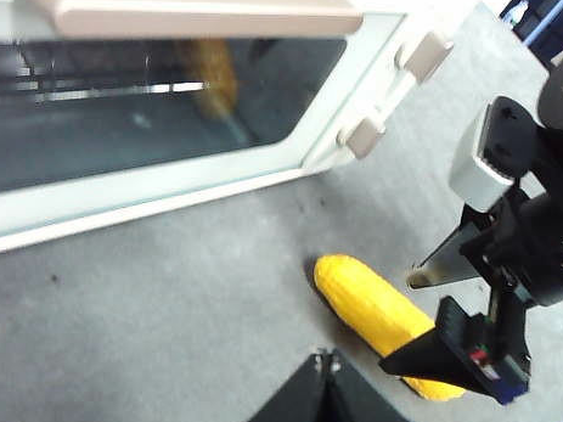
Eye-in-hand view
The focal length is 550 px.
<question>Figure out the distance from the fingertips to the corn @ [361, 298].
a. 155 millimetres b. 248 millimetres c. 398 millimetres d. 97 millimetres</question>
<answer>b.</answer>
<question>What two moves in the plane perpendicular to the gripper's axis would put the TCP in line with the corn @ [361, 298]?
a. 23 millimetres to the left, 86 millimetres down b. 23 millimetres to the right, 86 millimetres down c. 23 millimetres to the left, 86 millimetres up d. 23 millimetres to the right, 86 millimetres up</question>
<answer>b.</answer>
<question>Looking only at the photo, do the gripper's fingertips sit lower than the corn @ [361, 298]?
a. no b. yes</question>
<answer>b.</answer>
